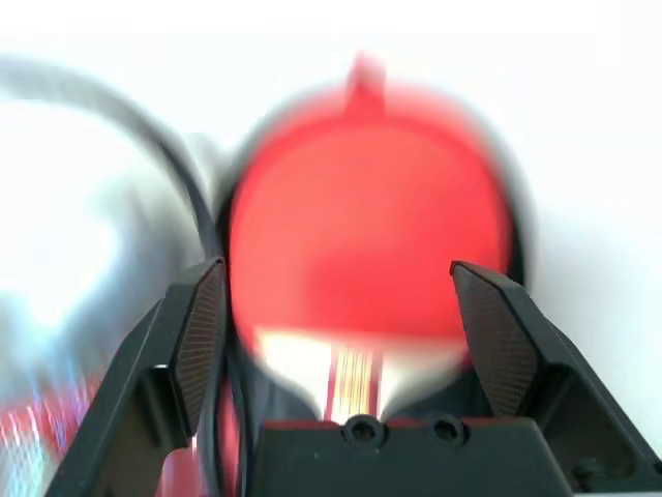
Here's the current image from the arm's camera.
Operator: depth of the paddle at pixel (367, 228)
A. 18.4 in
B. 25.9 in
C. 9.3 in
D. 13.1 in
Robot: C
Operator: depth of the point at (509, 472)
A. 4.6 in
B. 2.3 in
Robot: B
Operator: depth of the point at (134, 364)
A. 29.9 in
B. 6.5 in
C. 13.9 in
D. 3.0 in
Robot: D
Operator: depth of the point at (365, 152)
A. 5.9 in
B. 9.7 in
Robot: B
Operator: depth of the point at (242, 323)
A. 9.3 in
B. 4.4 in
Robot: A
